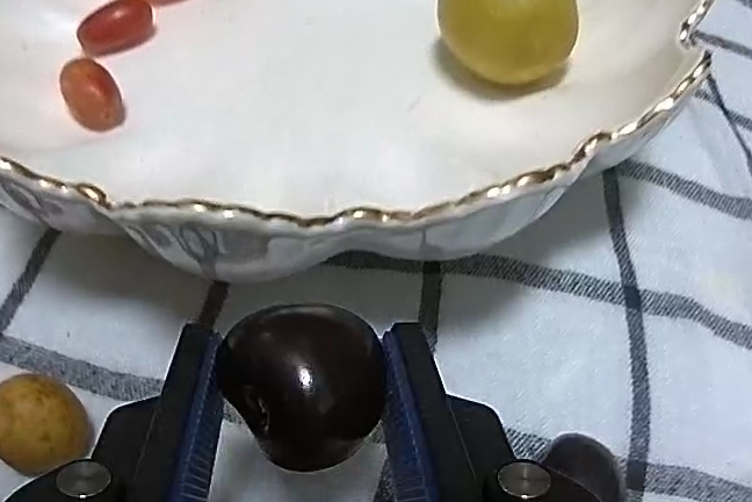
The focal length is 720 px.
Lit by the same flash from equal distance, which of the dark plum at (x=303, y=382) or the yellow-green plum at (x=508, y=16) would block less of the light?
The dark plum.
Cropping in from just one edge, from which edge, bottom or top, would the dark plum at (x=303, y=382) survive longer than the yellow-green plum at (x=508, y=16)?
Top.
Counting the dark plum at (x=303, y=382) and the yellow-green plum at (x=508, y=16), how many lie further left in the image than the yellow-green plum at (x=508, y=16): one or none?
One.
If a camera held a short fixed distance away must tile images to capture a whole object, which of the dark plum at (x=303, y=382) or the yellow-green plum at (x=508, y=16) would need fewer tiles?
The dark plum.
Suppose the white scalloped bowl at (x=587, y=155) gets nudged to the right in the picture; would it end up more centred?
No.
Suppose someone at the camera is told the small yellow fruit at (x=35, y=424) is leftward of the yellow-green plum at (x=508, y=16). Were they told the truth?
Yes.
